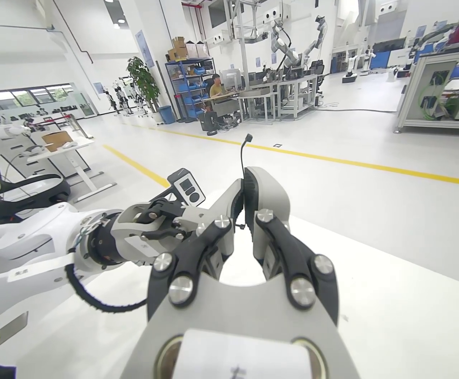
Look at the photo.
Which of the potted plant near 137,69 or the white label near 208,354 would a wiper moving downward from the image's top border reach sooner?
The potted plant
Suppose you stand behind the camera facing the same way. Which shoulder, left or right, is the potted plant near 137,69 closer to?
Left
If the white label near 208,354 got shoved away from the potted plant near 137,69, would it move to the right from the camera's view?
Yes
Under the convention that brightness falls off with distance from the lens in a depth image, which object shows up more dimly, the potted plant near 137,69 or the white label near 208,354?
The potted plant
